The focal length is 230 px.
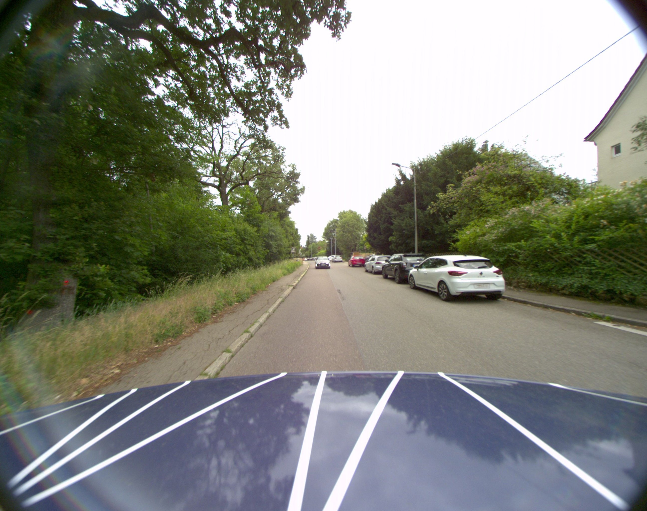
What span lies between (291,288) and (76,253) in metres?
7.21

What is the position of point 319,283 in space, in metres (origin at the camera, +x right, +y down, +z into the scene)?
(-0.33, 1.51, 13.23)

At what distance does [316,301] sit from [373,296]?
7.18 feet

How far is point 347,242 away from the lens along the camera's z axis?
49.5 meters

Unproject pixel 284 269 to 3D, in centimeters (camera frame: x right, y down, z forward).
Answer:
(-357, 99, 2030)

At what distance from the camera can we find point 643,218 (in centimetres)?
565

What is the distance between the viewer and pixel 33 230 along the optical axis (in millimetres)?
5214

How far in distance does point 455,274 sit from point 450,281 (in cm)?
25

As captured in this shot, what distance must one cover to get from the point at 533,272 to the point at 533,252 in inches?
29.1

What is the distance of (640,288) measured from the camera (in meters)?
5.24

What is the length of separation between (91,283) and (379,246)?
853 inches

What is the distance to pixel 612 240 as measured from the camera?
5.70m

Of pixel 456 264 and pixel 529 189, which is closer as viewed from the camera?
pixel 456 264

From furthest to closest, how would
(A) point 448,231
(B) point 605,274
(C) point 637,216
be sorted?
(A) point 448,231 > (C) point 637,216 > (B) point 605,274

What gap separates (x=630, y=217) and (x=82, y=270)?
14.1 meters

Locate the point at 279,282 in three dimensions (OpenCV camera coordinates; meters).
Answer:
(-2.84, 1.51, 14.20)

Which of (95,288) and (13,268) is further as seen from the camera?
(95,288)

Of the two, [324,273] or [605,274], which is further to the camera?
[324,273]

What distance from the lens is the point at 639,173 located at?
38.2 ft

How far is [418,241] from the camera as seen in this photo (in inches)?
684

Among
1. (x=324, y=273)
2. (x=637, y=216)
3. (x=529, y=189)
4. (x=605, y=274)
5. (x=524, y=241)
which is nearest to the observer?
(x=605, y=274)

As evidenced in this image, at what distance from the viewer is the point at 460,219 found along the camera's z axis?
13.2 meters

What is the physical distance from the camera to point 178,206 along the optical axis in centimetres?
1435
